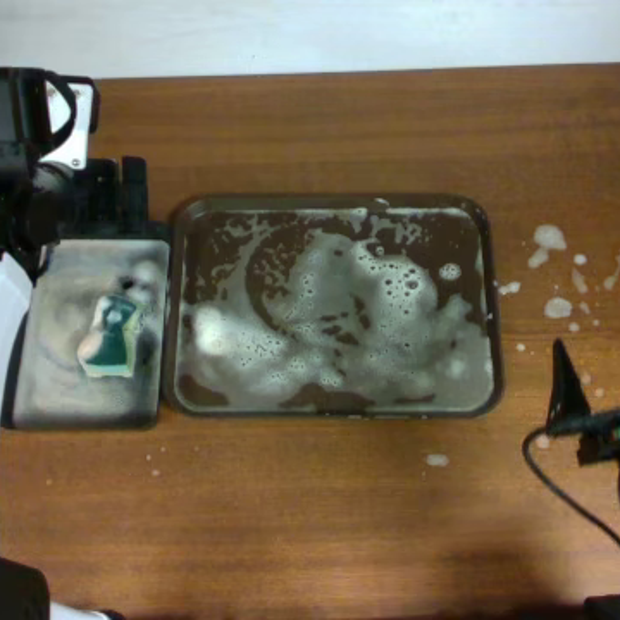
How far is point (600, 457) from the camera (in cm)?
63.3
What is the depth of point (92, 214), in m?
0.673
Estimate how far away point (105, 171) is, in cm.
66.5
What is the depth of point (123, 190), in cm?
68.9
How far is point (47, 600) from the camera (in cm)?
49.2
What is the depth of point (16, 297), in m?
0.497
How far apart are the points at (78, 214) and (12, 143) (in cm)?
11.6
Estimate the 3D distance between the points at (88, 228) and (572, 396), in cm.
42.5
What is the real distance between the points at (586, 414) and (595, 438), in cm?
2.0
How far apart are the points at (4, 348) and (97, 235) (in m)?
0.207
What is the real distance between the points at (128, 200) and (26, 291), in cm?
20.0
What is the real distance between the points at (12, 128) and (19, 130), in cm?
1.3
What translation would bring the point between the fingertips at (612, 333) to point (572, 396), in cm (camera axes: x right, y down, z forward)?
-5.0, 4.8, -5.1
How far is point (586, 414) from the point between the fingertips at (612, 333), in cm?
9.7
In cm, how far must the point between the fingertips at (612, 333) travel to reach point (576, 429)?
9.9
